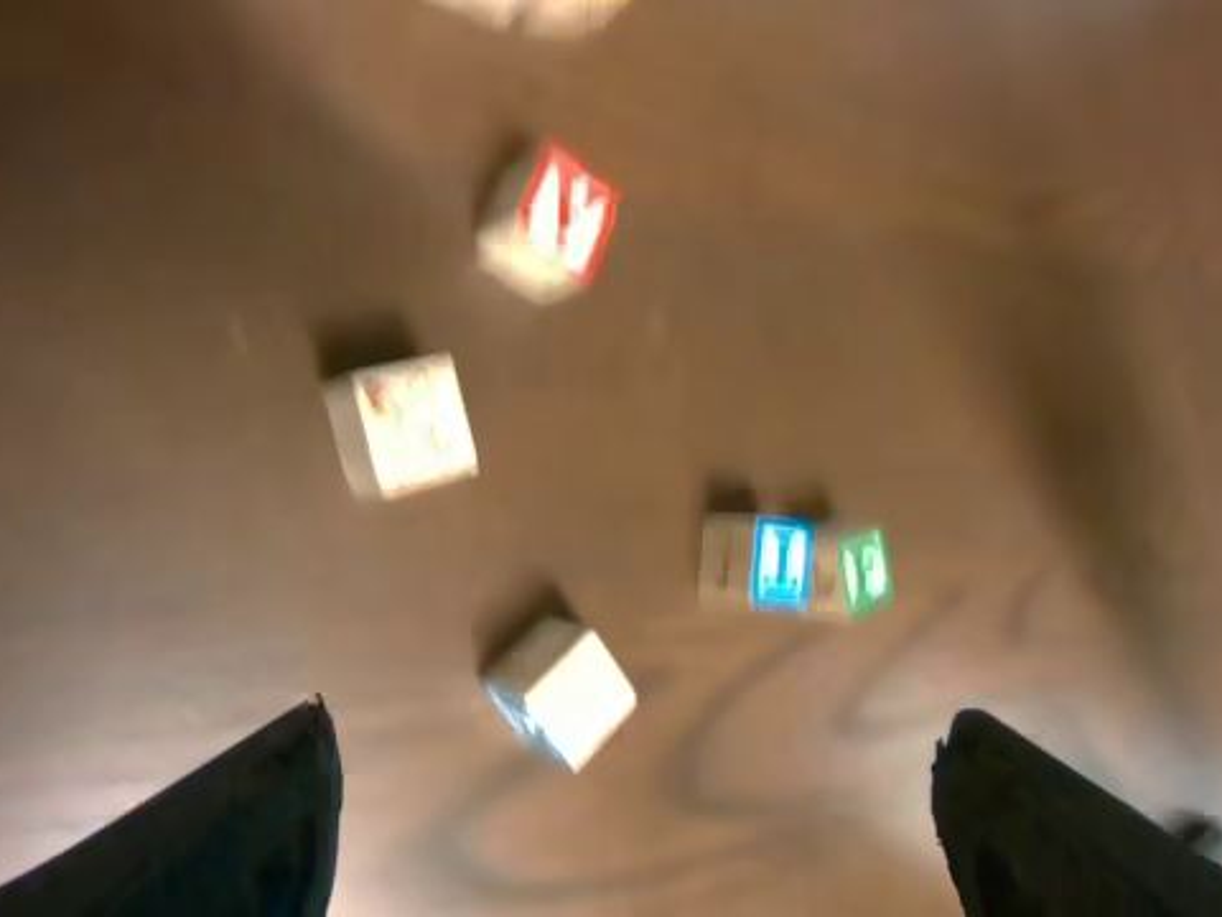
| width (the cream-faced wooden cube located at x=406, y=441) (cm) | 3.8 |
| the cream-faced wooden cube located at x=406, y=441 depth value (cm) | 22.4 |
